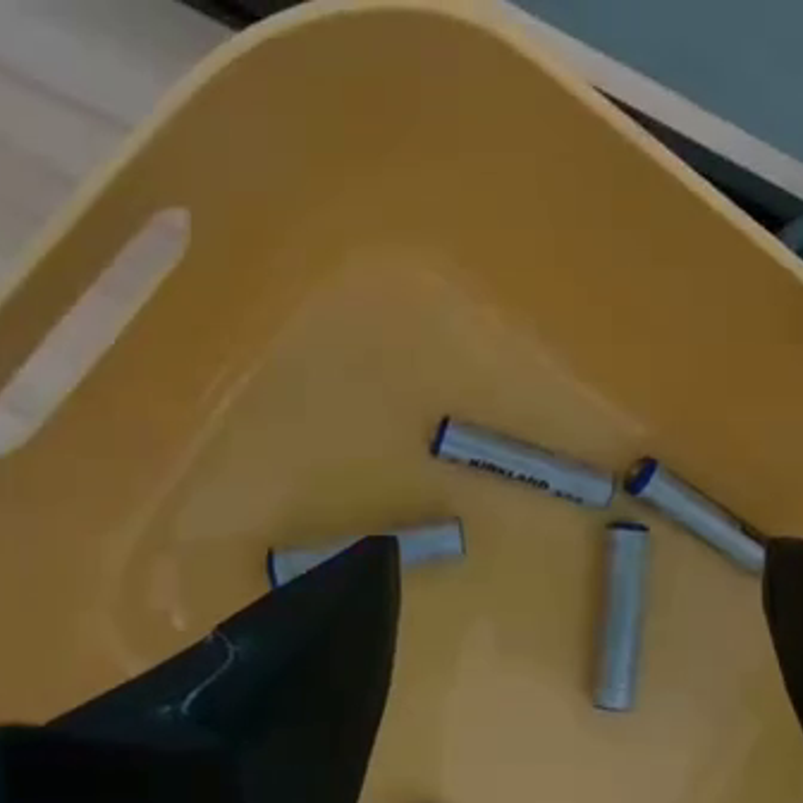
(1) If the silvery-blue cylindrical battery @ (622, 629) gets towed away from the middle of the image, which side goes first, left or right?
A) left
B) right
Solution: B
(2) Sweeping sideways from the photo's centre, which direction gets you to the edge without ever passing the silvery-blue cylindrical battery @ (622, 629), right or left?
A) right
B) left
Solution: B
